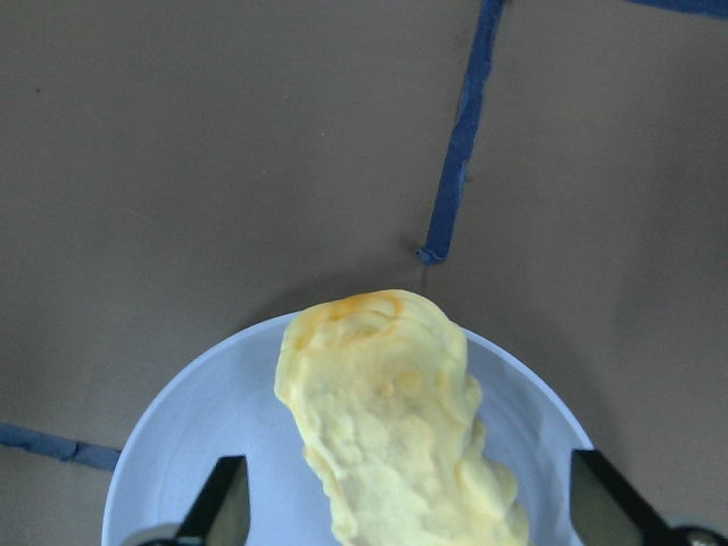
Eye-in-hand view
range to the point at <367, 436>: 165 mm
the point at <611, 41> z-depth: 211 mm
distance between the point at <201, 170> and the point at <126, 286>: 60 mm
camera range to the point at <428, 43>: 215 mm
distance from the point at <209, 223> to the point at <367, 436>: 114 mm
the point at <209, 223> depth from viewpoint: 224 mm
